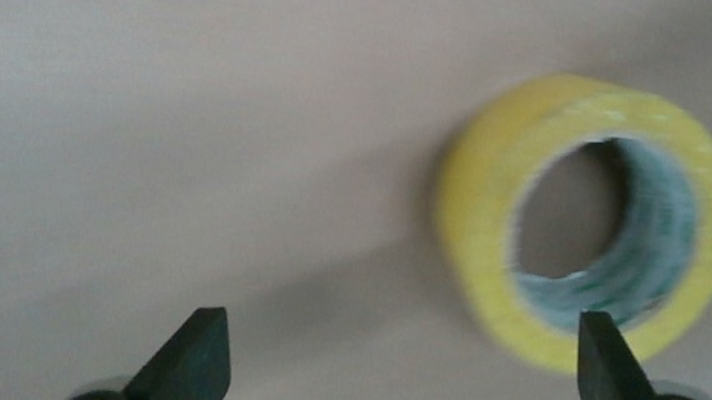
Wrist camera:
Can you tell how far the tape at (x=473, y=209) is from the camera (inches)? 8.3 inches
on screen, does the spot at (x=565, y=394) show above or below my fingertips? below
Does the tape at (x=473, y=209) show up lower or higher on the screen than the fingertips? higher
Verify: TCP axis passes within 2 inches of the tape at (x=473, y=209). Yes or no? yes
